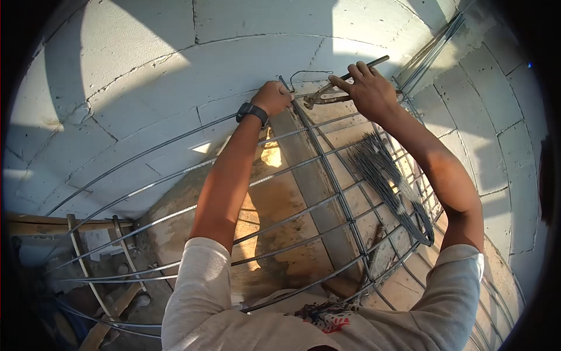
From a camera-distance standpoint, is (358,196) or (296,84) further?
(296,84)

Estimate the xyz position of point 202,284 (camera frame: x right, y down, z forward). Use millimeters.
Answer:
(-110, 147, 203)

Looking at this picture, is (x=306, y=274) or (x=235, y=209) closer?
(x=235, y=209)

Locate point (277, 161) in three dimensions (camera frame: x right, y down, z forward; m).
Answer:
(-0.013, -0.063, 0.649)

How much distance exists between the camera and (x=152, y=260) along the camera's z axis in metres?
1.059

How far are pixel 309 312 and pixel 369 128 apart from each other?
1.857 ft

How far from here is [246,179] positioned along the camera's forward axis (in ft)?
1.126

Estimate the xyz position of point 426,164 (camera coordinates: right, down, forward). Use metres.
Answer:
(0.247, -0.024, 0.229)

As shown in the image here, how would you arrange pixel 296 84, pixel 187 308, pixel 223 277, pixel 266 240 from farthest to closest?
pixel 266 240, pixel 296 84, pixel 223 277, pixel 187 308

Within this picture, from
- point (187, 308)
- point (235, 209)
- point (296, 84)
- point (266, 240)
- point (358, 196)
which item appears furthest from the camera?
point (266, 240)

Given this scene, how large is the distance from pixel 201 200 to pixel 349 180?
14.88 inches

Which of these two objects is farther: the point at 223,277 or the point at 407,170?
the point at 407,170

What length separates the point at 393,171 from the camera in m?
0.469

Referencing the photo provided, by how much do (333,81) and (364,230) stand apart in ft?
1.293

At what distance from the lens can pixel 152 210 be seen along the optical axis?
1.026 meters

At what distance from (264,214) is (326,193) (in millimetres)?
283

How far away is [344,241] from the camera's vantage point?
475 mm

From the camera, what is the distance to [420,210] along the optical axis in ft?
1.522

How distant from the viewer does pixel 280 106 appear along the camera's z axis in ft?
1.236

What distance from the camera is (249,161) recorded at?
0.346m

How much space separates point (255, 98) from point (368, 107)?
0.261m

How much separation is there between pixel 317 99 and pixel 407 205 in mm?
469

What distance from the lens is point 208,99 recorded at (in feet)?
1.403
